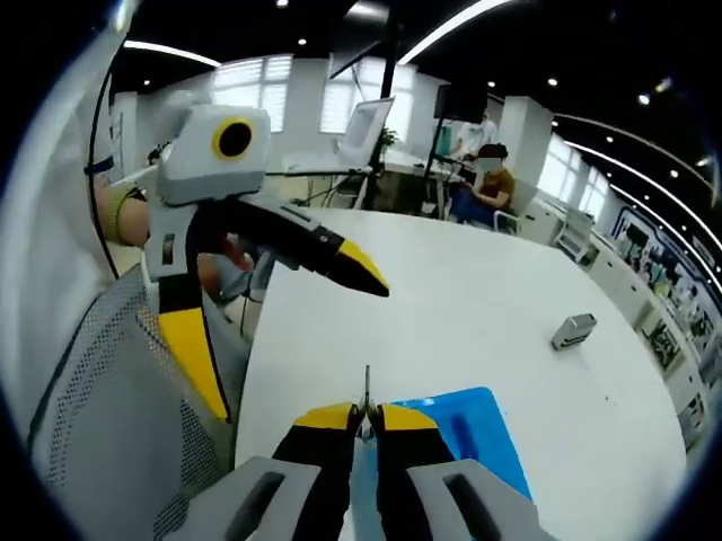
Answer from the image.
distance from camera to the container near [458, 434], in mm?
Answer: Around 203 mm.
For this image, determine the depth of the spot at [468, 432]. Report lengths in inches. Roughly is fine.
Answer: It's 8 in away.
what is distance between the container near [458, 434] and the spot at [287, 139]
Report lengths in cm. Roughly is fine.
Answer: Approximately 414 cm.
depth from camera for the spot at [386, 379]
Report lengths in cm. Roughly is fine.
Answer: Estimated at 26 cm.
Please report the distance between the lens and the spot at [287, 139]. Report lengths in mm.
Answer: It's 3170 mm away.
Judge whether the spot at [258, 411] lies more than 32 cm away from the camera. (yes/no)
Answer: no
